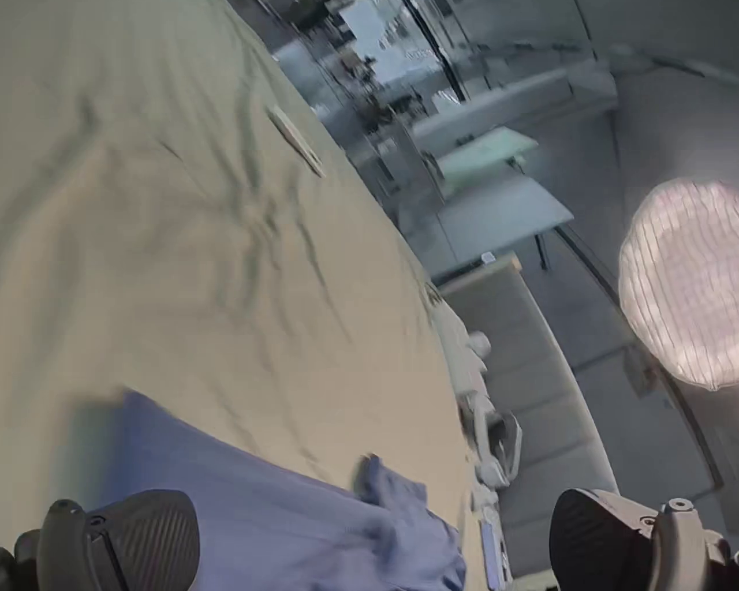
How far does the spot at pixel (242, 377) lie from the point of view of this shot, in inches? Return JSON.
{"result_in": 9.6}
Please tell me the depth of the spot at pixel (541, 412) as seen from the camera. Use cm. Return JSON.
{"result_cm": 85.9}
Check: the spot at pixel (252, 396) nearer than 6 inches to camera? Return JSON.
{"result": false}
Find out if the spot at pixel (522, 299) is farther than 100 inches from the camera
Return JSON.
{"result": false}
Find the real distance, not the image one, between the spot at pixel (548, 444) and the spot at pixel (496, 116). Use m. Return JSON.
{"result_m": 6.133}
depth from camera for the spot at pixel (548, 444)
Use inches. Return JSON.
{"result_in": 30.9}
